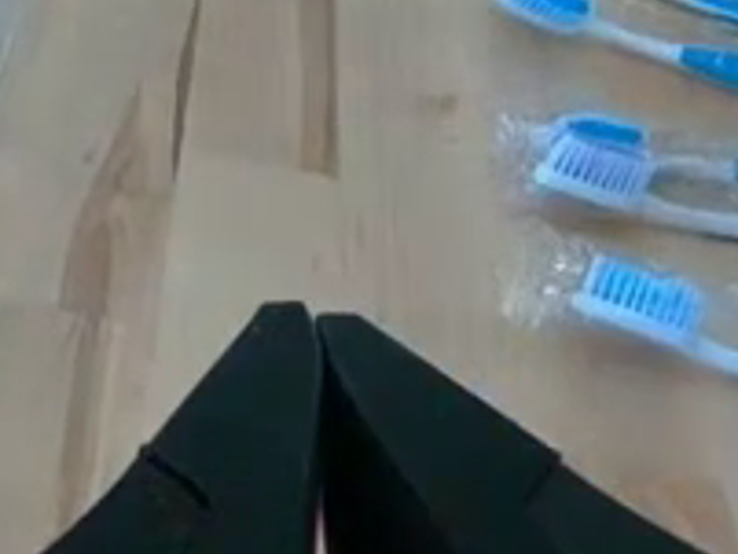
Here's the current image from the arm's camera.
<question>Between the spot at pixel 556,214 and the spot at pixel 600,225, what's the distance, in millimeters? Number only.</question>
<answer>12</answer>
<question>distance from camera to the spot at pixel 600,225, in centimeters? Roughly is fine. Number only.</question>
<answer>34</answer>
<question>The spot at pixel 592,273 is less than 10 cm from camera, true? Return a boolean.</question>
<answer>false</answer>
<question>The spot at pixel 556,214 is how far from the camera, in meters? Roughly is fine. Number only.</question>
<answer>0.34</answer>
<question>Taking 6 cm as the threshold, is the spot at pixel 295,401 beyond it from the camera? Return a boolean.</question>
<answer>true</answer>
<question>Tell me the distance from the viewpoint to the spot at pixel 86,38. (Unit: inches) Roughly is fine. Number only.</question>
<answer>13</answer>
